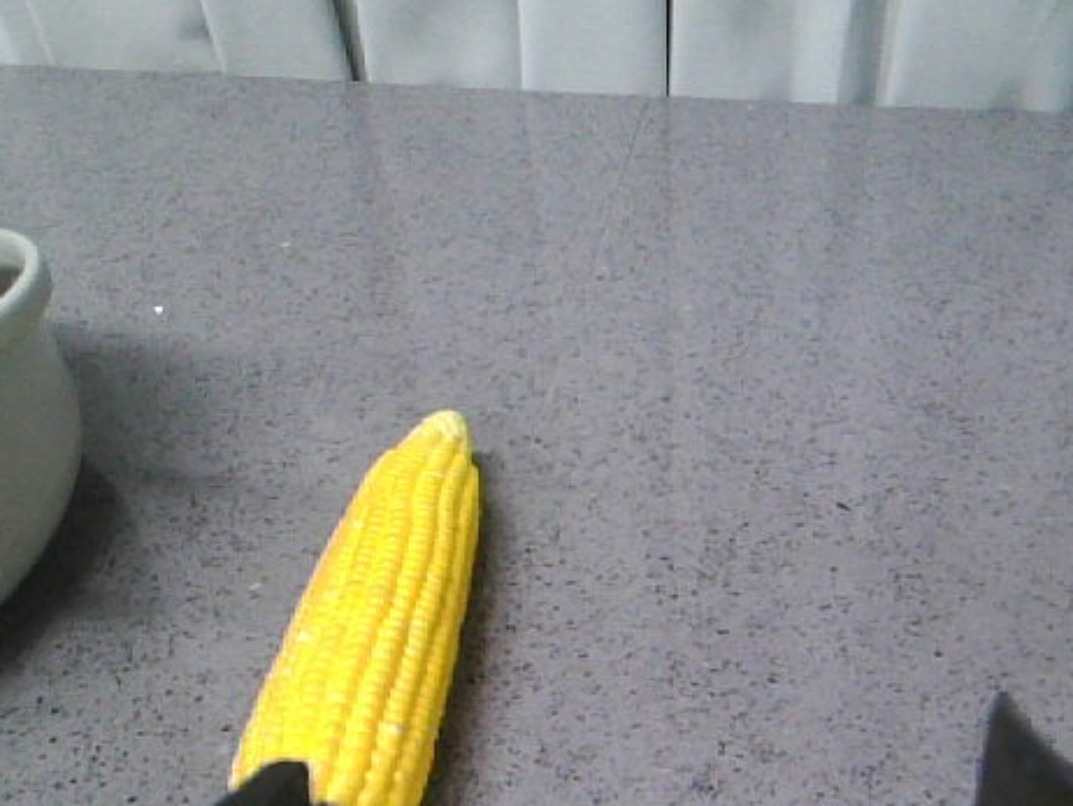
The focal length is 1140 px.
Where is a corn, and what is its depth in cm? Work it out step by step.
Location: (354, 691)
Edge pixels: (298, 604), (454, 664)
Span in pixels = sqrt((454 - 298)^2 + (664 - 604)^2) = 167 px
Real span ≈ 4.8 cm
Depth = focal length * real span / span in pixels = 1140 * 4.8 / 167 = 32.8 cm
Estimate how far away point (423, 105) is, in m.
0.691
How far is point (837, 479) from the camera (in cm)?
43.5
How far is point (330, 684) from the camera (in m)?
0.307
